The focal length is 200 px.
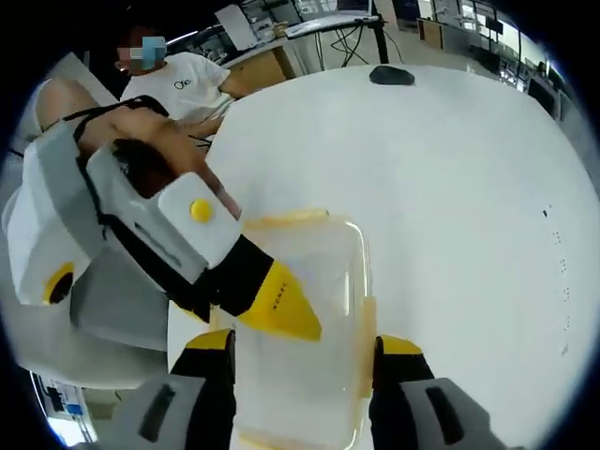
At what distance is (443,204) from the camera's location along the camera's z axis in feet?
0.58

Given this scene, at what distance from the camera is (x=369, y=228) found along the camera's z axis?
196 millimetres

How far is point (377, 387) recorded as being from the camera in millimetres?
64

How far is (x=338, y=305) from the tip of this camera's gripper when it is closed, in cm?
5.6

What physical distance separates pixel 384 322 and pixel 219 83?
1.00 metres

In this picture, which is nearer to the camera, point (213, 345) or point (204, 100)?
point (213, 345)

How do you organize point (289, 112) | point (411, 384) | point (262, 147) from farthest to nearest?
point (289, 112), point (262, 147), point (411, 384)

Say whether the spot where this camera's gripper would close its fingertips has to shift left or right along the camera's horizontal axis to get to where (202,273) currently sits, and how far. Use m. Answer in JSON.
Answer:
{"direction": "left", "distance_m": 0.047}

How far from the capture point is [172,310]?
24.0 cm

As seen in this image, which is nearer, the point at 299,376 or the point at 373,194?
the point at 299,376

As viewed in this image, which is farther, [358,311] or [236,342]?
[236,342]

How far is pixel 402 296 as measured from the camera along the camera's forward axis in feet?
0.53

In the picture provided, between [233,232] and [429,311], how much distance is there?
0.582ft

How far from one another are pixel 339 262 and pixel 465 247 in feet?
0.45

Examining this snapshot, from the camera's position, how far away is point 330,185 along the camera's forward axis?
0.759 feet

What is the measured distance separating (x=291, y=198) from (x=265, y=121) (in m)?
0.22

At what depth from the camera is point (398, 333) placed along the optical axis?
0.488 feet

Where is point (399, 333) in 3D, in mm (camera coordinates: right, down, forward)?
(89, 86, 148)

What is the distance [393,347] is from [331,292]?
4.22 inches

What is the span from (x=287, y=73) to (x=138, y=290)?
1.87m

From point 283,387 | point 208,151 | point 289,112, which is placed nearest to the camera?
point 283,387

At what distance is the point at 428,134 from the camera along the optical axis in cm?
21.4

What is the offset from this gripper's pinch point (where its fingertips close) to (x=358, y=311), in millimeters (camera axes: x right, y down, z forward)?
(42, 12, 41)

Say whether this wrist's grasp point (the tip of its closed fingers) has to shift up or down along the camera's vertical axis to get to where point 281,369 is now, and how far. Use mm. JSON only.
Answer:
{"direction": "down", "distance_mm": 78}

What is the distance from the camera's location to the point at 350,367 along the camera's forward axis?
15.1cm

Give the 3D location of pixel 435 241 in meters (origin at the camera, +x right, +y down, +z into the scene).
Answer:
(0.136, 0.003, 0.167)

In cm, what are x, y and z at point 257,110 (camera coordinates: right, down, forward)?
(-10.4, -30.2, 38.5)
